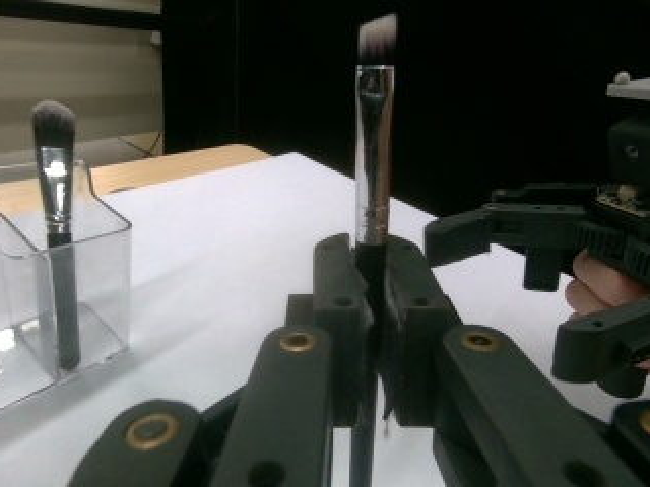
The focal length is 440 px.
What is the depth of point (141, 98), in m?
1.628
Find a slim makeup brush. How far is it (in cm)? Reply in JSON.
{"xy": [53, 116], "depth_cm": 22.8}
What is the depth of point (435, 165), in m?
1.015
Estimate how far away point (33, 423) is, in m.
0.213
